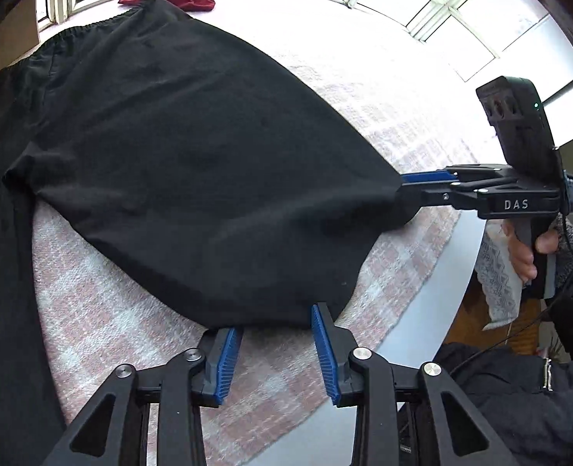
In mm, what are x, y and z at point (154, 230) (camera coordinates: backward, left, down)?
(-122, 76, -3)

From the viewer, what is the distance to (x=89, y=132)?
0.387 feet

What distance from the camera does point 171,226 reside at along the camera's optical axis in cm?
12.7

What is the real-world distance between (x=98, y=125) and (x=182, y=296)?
14.2cm

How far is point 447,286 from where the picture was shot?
20.6 cm

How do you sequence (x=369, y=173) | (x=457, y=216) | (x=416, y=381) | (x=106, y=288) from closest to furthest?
1. (x=416, y=381)
2. (x=106, y=288)
3. (x=369, y=173)
4. (x=457, y=216)

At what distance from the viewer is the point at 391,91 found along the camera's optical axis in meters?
0.311

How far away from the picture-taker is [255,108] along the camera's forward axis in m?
0.175

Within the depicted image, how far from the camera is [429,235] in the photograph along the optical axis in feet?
0.710

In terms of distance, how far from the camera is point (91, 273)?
0.106 metres

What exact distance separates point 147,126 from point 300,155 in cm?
11.7

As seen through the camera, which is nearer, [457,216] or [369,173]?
[369,173]

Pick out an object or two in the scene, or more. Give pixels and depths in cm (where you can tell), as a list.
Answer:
- pink checked cloth (108, 325): 10.2 cm
- black jacket (515, 409)

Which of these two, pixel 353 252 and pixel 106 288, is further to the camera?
pixel 353 252

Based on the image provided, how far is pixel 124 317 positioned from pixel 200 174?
3.93 inches

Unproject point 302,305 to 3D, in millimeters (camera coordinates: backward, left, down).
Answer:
(-140, -10, 44)

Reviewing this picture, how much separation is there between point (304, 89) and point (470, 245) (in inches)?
11.07

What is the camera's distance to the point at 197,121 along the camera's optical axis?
151mm
